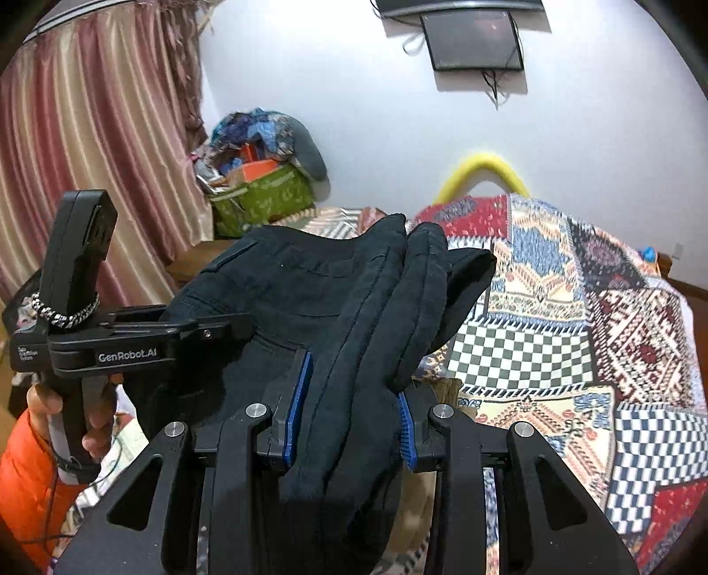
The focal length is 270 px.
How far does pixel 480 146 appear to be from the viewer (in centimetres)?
99.5

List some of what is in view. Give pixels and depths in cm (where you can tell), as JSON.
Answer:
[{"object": "cluttered green bag", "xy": [261, 195], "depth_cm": 129.2}, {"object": "patchwork quilt", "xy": [575, 309], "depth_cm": 29.4}, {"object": "pants", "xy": [377, 309], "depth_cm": 10.5}, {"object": "curtain", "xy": [87, 155]}]

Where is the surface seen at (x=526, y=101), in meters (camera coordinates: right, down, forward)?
(0.754, -0.802, 0.742)

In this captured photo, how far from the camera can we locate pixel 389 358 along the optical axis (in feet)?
0.30

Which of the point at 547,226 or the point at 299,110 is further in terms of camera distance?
the point at 299,110

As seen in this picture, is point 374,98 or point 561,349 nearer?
point 561,349

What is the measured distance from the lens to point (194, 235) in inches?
55.44

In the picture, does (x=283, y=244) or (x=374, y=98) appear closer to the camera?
(x=283, y=244)

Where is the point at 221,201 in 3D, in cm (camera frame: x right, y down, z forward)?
(-70.5, -52.0, 138.1)

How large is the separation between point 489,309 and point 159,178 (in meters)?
1.67

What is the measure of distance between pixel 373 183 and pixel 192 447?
1489 millimetres

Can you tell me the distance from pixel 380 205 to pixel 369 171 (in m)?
0.21

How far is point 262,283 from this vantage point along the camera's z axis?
19.1 centimetres

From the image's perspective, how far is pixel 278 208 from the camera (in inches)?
54.59

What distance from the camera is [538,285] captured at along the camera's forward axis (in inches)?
13.70

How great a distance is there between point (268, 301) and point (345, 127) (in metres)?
1.37

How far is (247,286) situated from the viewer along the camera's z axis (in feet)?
0.62

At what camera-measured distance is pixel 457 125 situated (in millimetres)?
984
